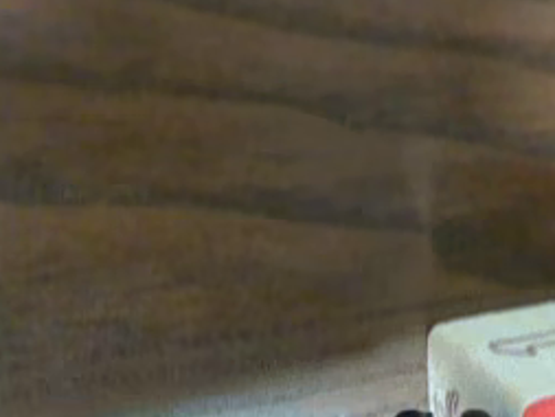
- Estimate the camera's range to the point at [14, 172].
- About 9.7 cm.
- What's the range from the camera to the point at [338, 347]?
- About 11.0 cm.
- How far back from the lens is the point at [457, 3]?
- About 10.4 cm.
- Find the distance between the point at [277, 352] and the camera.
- About 10.8 cm.
